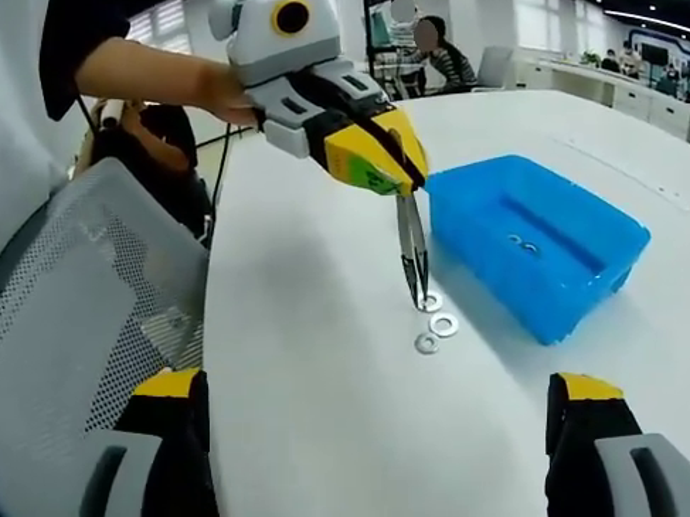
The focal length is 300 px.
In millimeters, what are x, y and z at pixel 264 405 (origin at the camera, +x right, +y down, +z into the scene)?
(-52, 90, 164)

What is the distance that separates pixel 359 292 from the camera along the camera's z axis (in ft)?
0.737

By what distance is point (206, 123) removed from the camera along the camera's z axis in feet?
11.862

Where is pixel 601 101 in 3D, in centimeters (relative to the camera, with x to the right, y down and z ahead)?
(287.5, -179.0, 209.7)

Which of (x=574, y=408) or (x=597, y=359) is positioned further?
(x=597, y=359)

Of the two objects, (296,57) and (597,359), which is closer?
(597,359)

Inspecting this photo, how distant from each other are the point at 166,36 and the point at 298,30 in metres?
4.757

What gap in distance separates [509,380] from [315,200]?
28.3 centimetres

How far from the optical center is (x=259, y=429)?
5.96 inches

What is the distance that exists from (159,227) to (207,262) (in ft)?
0.223

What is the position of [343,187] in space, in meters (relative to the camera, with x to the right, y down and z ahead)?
(-0.003, -0.088, 0.366)

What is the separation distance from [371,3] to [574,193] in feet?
6.692

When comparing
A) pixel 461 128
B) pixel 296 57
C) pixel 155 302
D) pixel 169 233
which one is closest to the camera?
pixel 296 57

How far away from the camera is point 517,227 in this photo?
244mm

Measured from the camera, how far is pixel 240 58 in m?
0.151

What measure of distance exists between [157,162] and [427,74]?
226.1 centimetres

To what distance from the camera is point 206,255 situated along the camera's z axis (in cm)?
30.8

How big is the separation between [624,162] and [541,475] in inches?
19.87

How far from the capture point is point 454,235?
0.225 m

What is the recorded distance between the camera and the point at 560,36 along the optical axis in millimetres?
3137

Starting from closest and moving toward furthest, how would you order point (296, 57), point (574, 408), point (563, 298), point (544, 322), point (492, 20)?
point (574, 408), point (563, 298), point (544, 322), point (296, 57), point (492, 20)

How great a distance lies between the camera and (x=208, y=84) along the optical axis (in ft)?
0.666

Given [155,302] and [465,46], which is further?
[465,46]
